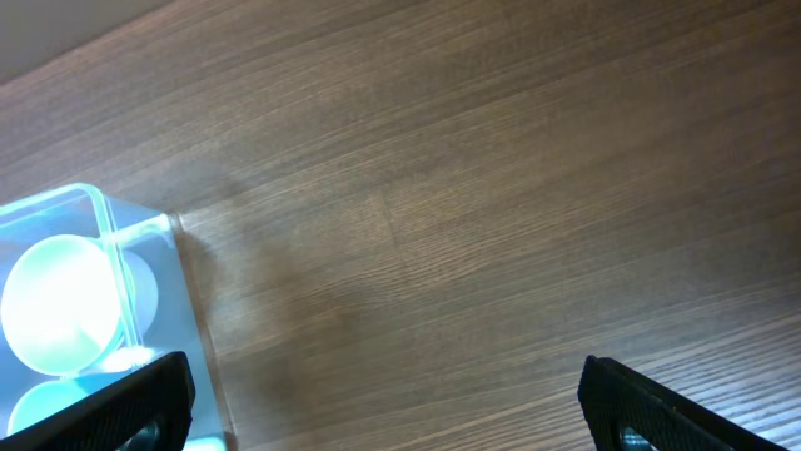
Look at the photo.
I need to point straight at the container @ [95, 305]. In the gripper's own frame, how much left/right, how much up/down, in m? You'd move 0.295 m left and 0.163 m down.
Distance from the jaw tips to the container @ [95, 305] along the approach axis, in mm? About 249 mm.
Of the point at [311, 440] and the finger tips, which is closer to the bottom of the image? The point at [311, 440] is nearer the bottom of the image than the finger tips.
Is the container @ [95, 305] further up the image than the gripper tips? Yes.
